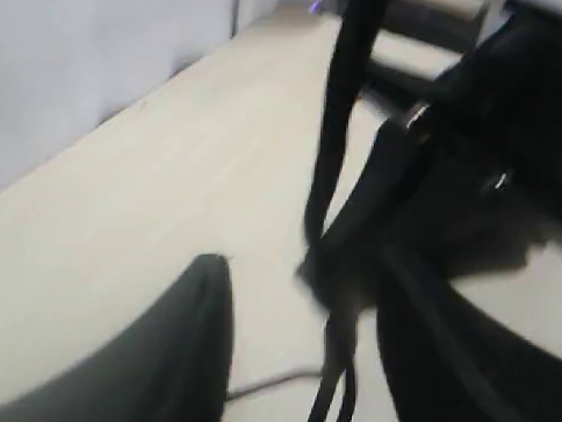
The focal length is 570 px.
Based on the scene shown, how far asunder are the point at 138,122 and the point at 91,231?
179 mm

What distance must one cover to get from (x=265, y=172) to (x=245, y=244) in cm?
11.2

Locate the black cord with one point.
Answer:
(354,64)

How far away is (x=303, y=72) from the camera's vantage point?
2.620ft

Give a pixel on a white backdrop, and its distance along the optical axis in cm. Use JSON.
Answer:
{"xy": [59, 51], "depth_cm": 55.1}

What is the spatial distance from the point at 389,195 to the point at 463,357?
4.15 inches

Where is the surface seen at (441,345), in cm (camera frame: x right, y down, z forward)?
(2.2, 1.8, 7.8)

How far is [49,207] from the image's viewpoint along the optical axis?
1.763ft

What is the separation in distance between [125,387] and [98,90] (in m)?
0.603

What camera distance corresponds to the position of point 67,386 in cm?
7.2

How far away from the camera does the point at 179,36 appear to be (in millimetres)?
727

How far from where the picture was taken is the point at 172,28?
2.318ft

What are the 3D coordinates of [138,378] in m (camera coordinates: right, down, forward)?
(-0.017, 0.020, 0.073)

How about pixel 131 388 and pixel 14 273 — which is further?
pixel 14 273

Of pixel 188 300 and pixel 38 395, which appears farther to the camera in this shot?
pixel 188 300

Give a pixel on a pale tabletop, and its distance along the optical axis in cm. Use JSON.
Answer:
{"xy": [164, 192], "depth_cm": 57.4}

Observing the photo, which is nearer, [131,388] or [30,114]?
[131,388]

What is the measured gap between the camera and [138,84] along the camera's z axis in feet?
2.266

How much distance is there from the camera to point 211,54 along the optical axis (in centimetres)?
80.3

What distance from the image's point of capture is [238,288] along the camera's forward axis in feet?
1.622
